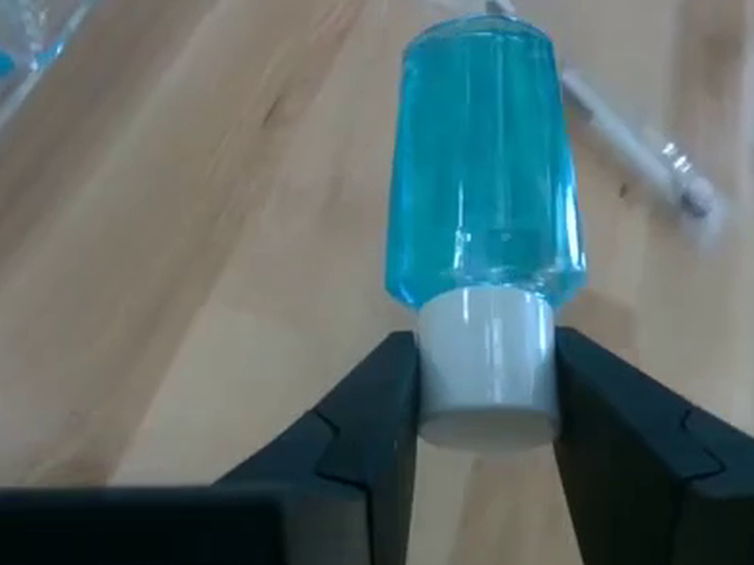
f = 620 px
The real width of the teal-blue tube at (487, 225) is roughly 3.4cm.
The real-world width of the white cap is close to 2.0cm.
